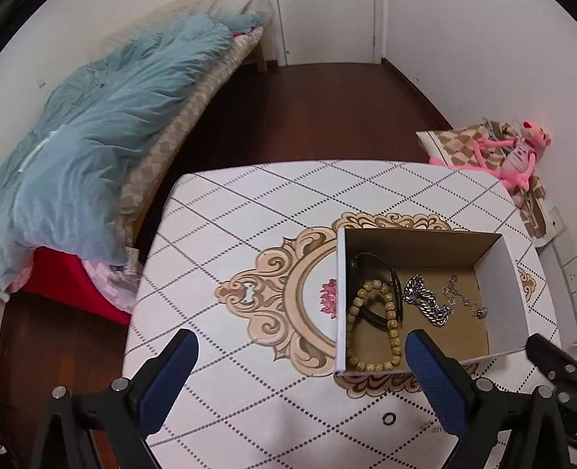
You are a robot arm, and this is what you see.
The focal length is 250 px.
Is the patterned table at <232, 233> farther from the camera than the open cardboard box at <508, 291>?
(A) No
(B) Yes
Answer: (B)
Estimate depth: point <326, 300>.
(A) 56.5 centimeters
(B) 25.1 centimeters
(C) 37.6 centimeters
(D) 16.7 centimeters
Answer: (B)
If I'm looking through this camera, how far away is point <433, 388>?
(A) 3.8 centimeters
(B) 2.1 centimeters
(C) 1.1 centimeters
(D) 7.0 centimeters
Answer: (D)
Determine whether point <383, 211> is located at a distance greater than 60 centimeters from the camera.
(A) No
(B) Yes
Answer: (A)
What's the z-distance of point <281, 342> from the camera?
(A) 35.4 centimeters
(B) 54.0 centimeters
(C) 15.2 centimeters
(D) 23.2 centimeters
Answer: (D)
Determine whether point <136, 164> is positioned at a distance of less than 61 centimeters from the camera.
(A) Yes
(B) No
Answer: (A)
